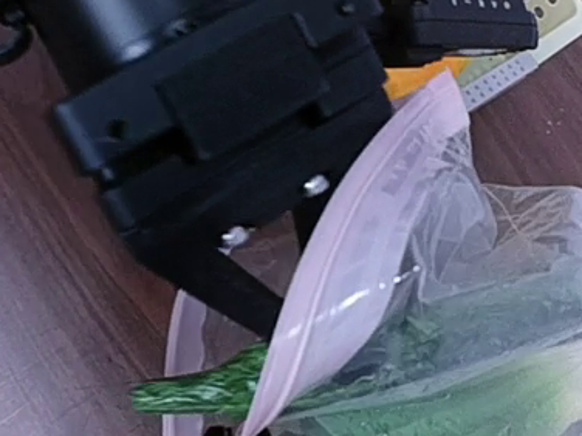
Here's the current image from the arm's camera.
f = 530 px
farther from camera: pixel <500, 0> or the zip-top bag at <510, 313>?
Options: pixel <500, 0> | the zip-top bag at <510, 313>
the zip-top bag at <510, 313>
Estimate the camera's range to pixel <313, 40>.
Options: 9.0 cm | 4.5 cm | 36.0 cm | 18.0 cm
9.0 cm
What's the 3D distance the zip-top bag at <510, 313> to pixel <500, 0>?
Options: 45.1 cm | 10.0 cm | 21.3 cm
21.3 cm
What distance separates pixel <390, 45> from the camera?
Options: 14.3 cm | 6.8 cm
14.3 cm
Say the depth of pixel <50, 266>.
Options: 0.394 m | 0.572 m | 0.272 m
0.272 m
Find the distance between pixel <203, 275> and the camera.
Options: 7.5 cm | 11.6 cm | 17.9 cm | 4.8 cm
11.6 cm
